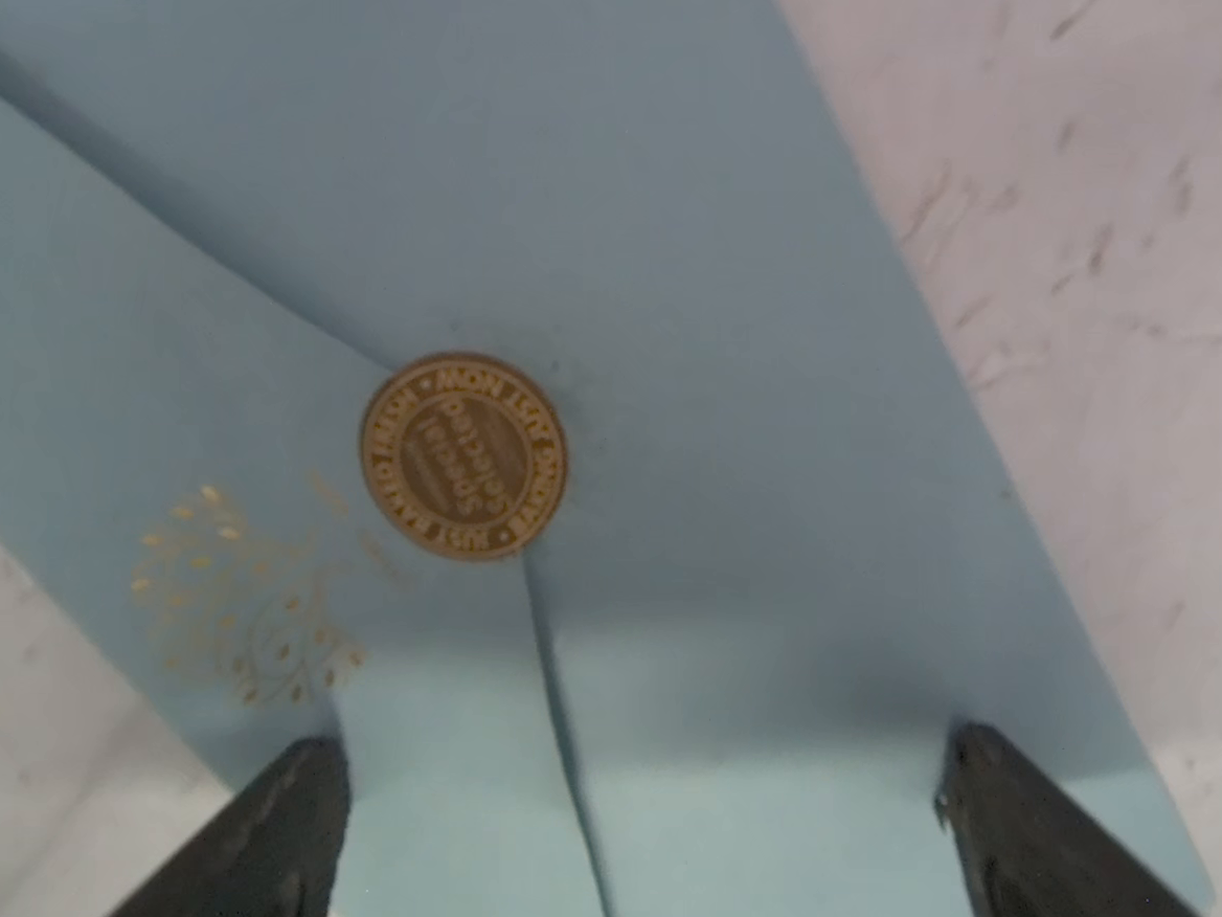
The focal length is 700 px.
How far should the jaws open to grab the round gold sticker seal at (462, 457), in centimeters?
~2.6 centimeters.
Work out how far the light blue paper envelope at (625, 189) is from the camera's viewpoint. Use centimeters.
~8.1 centimeters.
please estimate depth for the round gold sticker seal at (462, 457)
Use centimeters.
~8.7 centimeters.
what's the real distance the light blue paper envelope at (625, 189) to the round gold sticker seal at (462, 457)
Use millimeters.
~36 millimeters.
